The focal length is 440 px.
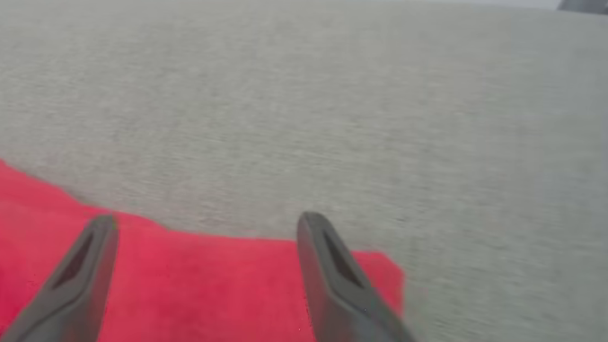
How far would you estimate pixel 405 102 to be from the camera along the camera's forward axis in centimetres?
27.8

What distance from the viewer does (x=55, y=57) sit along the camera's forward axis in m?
0.286

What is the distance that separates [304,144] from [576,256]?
130mm

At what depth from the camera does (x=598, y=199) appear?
0.246 m

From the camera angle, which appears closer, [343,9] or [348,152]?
[348,152]

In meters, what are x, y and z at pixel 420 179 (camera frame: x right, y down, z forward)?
(0.057, 0.004, 0.242)

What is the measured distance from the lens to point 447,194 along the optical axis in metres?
0.237

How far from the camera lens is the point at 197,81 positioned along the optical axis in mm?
277

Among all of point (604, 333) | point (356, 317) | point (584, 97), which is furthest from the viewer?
point (584, 97)

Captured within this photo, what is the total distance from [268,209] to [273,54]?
0.130 m

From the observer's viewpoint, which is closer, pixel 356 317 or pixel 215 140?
pixel 356 317

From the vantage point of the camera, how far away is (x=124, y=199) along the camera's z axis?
214 millimetres

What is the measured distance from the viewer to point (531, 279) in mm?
214

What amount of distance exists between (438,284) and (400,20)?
0.679ft

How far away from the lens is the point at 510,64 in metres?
0.313

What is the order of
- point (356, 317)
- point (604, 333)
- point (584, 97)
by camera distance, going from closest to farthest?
1. point (356, 317)
2. point (604, 333)
3. point (584, 97)

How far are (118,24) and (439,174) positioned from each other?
25.2 centimetres

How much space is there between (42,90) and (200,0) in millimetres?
151

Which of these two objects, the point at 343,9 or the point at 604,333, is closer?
the point at 604,333

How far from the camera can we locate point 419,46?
318mm

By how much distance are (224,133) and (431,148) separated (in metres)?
0.111

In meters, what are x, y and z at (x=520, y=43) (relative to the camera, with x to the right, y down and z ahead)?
(0.143, -0.087, 0.331)

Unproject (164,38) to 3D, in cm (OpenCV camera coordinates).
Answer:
(-10.1, -9.8, 30.8)
